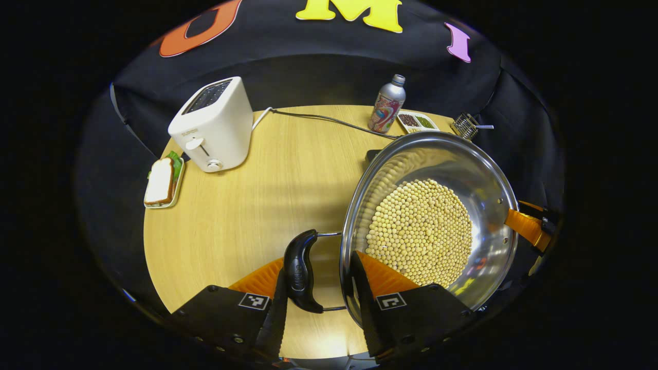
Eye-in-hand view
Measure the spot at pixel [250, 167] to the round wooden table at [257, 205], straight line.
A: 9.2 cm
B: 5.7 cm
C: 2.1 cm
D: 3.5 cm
A
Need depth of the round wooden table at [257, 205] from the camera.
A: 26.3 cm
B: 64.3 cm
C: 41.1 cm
A
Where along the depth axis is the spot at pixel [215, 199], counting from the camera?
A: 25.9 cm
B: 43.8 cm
A
